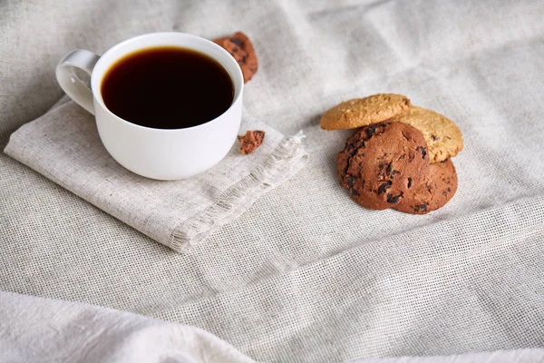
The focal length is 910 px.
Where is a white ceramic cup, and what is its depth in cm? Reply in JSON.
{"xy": [149, 140], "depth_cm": 51.6}
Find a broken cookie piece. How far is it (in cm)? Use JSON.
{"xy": [240, 53], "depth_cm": 62.6}
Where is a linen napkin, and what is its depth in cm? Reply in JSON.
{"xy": [143, 196], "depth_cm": 54.5}
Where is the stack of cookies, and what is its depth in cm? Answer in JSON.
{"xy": [395, 152], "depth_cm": 55.5}
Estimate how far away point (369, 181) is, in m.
0.55
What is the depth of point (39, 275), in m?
0.52
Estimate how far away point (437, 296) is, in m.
0.53
